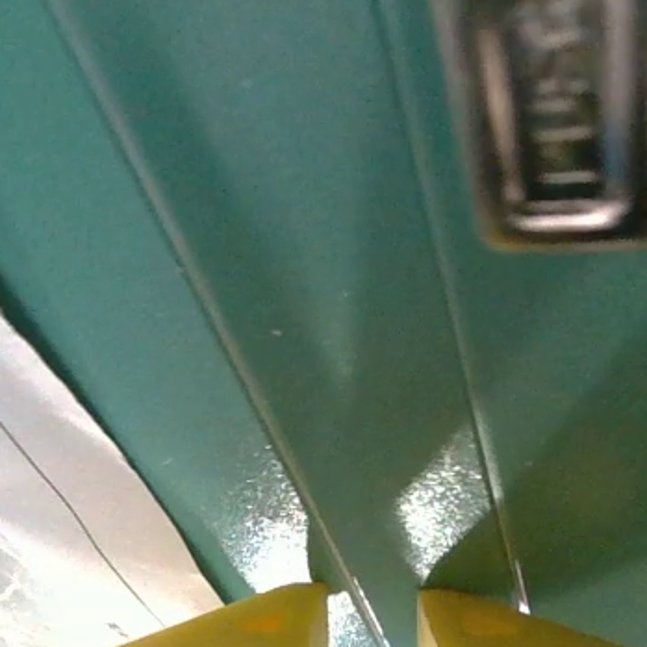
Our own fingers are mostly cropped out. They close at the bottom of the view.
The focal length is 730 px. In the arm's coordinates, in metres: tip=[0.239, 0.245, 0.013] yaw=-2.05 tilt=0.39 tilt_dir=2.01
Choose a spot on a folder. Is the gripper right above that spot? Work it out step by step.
Folder: pixel (240, 191)
Where the gripper would land: (377, 612)
Gap right in the picture: about -0.011 m
Gap up in the picture: about 0.061 m
Picture right, in the arm's axes = (cos(yaw), sin(yaw)) = (cos(-2.05), sin(-2.05)) = (-0.461, -0.887)
Picture up, in the arm's axes = (-sin(yaw), cos(yaw)) = (0.887, -0.461)
Move = gap right * picture right + gap up * picture up = -0.011 * (-0.461, -0.887) + 0.061 * (0.887, -0.461) = (0.059, -0.018) m
Target = tip + move = (0.239, 0.245) + (0.059, -0.018) = (0.298, 0.227) m
Distance to move = sqrt(0.059^2 + (-0.018)^2) = 0.062 m
Lined up (within 0.02 m)? 0.062 >= 0.02, so no
